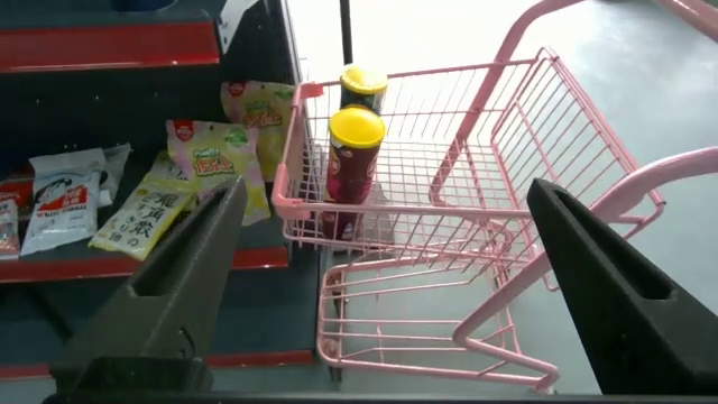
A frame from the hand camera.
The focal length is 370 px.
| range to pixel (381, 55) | 2251 mm. |
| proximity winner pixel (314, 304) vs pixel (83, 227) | Pixel (83, 227). |
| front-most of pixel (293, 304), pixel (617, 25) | Pixel (293, 304). |
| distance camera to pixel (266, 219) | 728 mm. |
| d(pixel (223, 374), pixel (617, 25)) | 3021 mm. |
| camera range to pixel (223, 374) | 1011 mm. |
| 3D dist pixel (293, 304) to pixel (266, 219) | 384 mm. |
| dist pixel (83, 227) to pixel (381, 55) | 1932 mm. |
